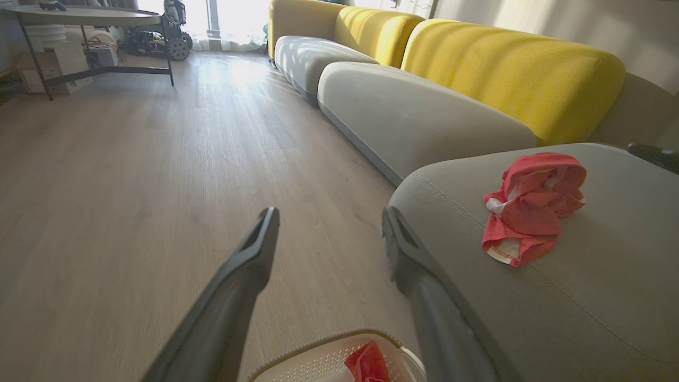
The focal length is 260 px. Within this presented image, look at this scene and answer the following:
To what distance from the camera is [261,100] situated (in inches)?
71.49

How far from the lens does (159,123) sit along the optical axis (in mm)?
1324

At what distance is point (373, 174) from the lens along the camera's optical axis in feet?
3.88

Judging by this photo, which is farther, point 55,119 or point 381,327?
point 55,119

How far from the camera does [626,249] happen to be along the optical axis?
418mm

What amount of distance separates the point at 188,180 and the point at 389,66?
148.7 centimetres

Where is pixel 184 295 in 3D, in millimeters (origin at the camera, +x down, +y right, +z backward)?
(271, -367, -617)

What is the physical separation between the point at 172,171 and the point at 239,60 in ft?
6.94

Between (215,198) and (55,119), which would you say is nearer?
(215,198)

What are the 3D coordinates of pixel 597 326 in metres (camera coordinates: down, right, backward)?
(0.201, 0.362, -0.339)

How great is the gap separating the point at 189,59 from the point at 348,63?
6.105ft

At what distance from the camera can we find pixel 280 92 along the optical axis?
6.601ft

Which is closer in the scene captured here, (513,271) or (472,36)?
(513,271)

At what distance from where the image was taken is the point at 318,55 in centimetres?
169.1

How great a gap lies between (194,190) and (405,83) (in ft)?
3.25

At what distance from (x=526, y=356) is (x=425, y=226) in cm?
27.5

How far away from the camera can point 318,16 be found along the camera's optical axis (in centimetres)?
243.4

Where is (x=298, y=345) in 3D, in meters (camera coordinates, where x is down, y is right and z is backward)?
(0.357, -0.085, -0.565)

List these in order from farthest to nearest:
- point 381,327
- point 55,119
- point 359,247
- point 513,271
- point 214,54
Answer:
1. point 214,54
2. point 55,119
3. point 359,247
4. point 381,327
5. point 513,271

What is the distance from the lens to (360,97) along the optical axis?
1.21 metres

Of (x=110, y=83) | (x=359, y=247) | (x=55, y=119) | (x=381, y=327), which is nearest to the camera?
(x=381, y=327)

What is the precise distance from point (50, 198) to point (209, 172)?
48.9 centimetres

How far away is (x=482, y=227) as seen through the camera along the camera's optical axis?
0.48m
